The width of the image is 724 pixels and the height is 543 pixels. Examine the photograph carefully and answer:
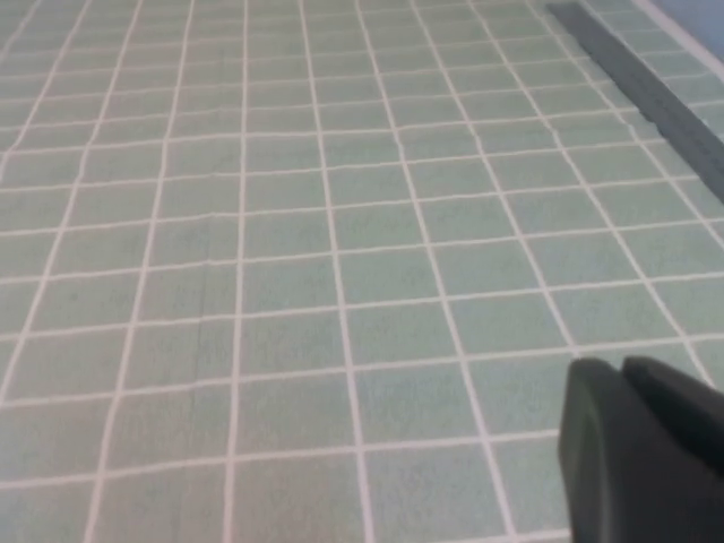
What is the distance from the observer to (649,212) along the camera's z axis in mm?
392

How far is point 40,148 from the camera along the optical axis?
0.48 m

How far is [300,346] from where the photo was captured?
32.2cm

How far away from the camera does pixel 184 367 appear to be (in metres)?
0.32

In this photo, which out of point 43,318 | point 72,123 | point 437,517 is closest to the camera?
point 437,517

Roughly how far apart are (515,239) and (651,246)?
0.07 meters

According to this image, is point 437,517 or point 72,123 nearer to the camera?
point 437,517

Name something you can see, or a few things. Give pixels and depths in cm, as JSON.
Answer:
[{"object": "grey strip", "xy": [644, 79], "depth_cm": 51.4}]

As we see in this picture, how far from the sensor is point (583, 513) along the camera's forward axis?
105mm

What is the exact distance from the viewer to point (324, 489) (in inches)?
10.38

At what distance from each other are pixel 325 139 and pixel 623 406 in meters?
0.41

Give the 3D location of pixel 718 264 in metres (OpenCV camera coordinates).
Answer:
(0.184, -0.011, 0.355)

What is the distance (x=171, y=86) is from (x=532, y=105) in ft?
0.92

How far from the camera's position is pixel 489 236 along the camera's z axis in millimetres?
382

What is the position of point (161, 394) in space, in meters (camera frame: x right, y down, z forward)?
(-0.088, 0.048, 0.303)

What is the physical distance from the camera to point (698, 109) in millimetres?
480

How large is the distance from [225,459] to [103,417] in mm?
60
